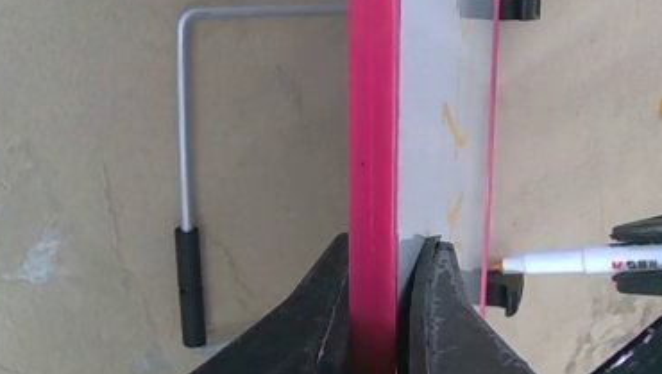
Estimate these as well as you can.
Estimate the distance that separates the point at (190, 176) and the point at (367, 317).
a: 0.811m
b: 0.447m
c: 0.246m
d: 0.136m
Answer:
c
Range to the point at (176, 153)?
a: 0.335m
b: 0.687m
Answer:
a
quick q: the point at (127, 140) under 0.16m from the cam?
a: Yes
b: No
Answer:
b
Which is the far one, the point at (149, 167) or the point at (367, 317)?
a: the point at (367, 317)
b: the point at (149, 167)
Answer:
b
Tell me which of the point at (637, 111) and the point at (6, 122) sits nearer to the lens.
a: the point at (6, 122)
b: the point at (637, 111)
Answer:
a
